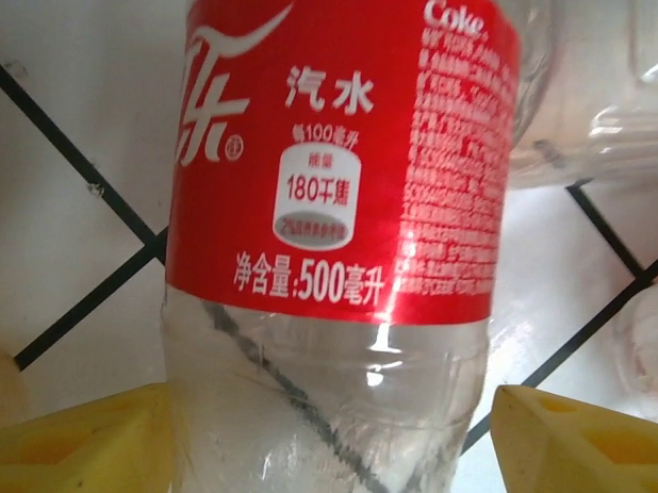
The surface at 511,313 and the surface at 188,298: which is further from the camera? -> The surface at 511,313.
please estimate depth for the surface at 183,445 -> 79 mm.
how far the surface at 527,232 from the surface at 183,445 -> 103 mm.
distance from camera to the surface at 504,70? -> 66 mm.
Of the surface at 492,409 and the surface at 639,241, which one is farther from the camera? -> The surface at 639,241.
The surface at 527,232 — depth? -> 120 mm.
